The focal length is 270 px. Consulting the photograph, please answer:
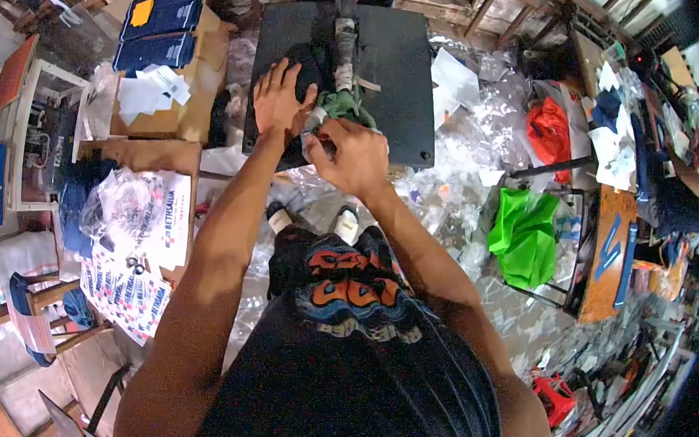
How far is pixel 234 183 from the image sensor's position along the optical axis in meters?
0.37

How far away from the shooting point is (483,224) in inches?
58.78

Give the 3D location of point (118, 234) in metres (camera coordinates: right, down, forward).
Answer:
(-0.661, 0.067, 0.577)

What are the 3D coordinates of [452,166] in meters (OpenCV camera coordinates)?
(0.595, -0.279, 1.454)

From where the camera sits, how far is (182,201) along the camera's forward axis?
62.6cm

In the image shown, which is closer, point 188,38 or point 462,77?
point 188,38

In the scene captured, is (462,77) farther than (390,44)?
Yes

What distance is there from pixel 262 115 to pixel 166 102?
632 mm

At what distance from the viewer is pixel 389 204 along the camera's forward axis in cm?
40.6

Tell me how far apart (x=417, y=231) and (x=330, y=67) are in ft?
1.13

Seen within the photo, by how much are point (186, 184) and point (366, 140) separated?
514 mm

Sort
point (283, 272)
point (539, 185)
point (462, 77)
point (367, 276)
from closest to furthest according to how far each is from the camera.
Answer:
point (367, 276), point (283, 272), point (539, 185), point (462, 77)

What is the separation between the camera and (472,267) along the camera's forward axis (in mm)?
1490

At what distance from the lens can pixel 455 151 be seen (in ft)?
4.66

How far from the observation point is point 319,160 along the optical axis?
0.40 metres

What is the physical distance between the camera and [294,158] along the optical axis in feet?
1.79

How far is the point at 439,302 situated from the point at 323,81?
434 mm

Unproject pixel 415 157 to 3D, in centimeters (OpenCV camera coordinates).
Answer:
(14.1, -12.5, 55.0)

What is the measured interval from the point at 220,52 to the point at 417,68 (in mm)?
1174

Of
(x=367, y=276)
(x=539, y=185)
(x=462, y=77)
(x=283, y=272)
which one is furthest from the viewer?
(x=462, y=77)

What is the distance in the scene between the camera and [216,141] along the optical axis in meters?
1.20

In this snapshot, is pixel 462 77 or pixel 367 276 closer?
pixel 367 276

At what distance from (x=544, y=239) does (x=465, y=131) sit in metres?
0.80
